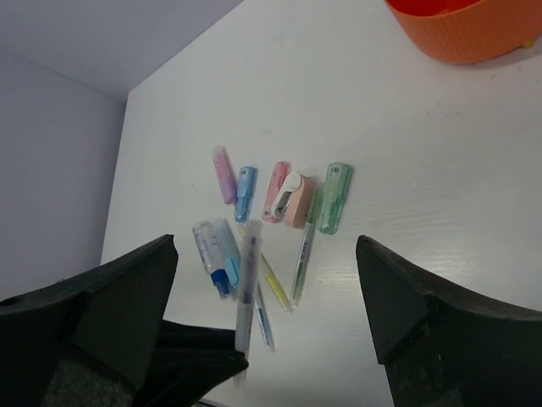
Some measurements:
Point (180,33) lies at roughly 0.733 m from the camera.
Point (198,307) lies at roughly 0.520 m from the camera.
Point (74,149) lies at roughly 0.859 m from the camera.
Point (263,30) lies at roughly 0.573 m from the camera.
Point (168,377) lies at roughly 0.201 m from the camera.
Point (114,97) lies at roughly 0.967 m from the camera.
